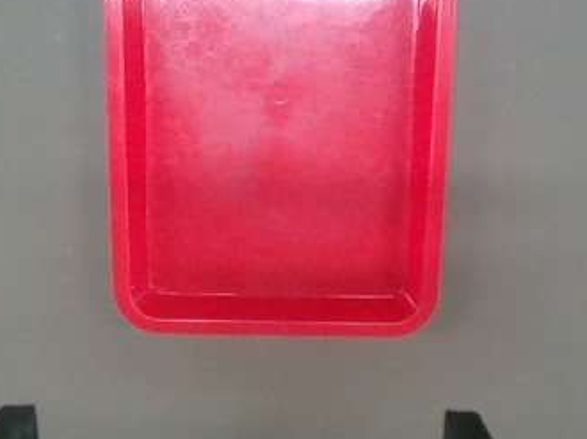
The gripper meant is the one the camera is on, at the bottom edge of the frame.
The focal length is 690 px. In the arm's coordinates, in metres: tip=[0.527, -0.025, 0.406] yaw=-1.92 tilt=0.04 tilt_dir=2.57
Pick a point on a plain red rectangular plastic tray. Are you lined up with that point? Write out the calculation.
Plain red rectangular plastic tray: at (281, 39)
Spot straight below the gripper: (278, 172)
Error right in the image ≈ 0.003 m
Error up in the image ≈ 0.108 m
Image right, in the arm's axes = (cos(yaw), sin(yaw)) = (cos(-1.92), sin(-1.92)) = (-0.342, -0.940)
Image up, in the arm's axes = (-sin(yaw), cos(yaw)) = (0.940, -0.342)
Move = error right × image right + error up × image up = 0.003 × (-0.342, -0.940) + 0.108 × (0.940, -0.342) = (0.100, -0.040) m
Goal = tip + move = (0.527, -0.025) + (0.100, -0.040) = (0.627, -0.065) m
Distance to move = √(0.100² + (-0.040)²) = 0.108 m
Lined up (within 0.02 m)? 0.108 ≥ 0.02, so no
